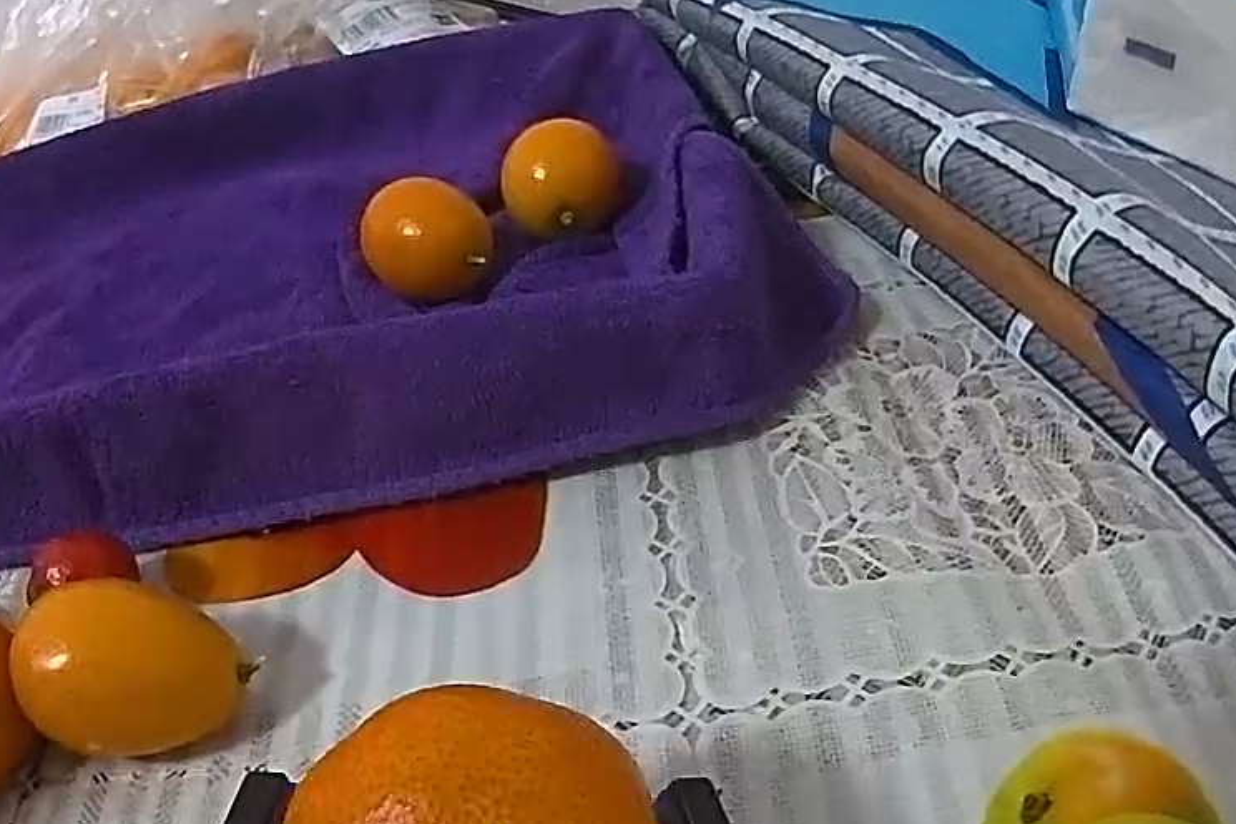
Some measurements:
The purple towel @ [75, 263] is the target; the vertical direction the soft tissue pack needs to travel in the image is down.
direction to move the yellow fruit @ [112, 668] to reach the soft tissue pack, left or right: right
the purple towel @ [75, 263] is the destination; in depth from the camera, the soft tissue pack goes farther
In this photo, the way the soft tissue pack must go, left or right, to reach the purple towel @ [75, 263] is left.
